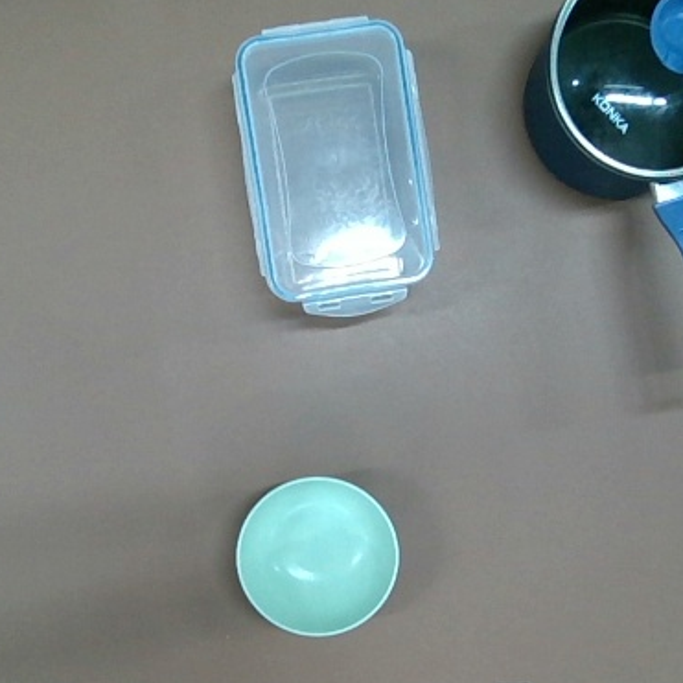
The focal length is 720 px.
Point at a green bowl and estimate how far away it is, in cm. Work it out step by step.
Pixel: (319, 547)
Opposite edges: (261, 500), (375, 613)
Span in pixels = √((375 - 261)² + (613 - 500)²) = 161 px
Real span ≈ 13.6 cm
Distance = focal length · real span / span in pixels = 720 · 13.6 / 161 = 60.8 cm
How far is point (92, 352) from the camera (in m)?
0.618
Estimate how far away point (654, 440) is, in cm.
63.0
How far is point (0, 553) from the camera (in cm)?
63.4
